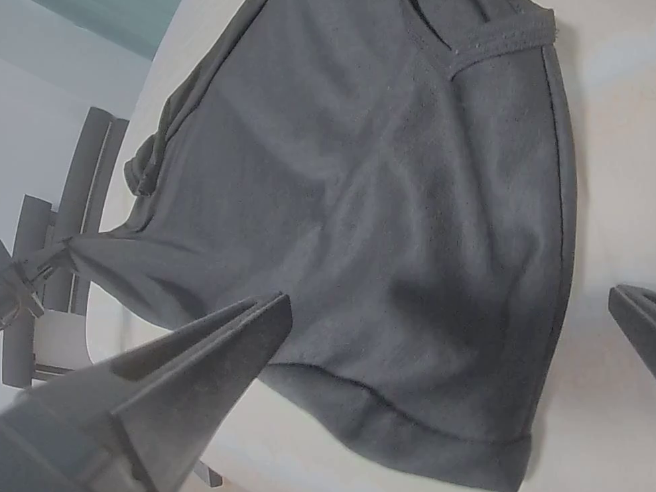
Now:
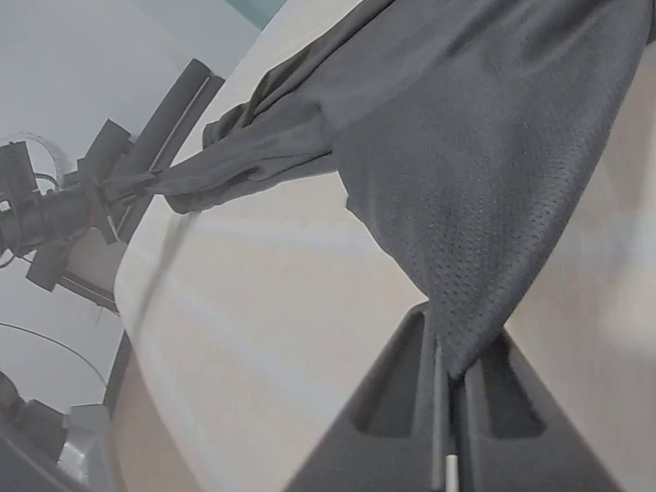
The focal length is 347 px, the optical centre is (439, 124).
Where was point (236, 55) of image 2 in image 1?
[133, 92]
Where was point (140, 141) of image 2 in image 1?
[62, 207]
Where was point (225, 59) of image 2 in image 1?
[123, 99]
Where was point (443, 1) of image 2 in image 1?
out of view
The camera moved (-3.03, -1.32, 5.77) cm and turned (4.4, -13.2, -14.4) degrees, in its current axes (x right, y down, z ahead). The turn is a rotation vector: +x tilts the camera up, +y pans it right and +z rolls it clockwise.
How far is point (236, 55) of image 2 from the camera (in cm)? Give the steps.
Same point in image 1: (133, 92)
Lens distortion: too large to triangulate
Depth by eye ≈ 218.7 cm
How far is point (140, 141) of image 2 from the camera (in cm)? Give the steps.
Same point in image 1: (62, 207)
Lens distortion: too large to triangulate
Depth by eye ≈ 161.5 cm
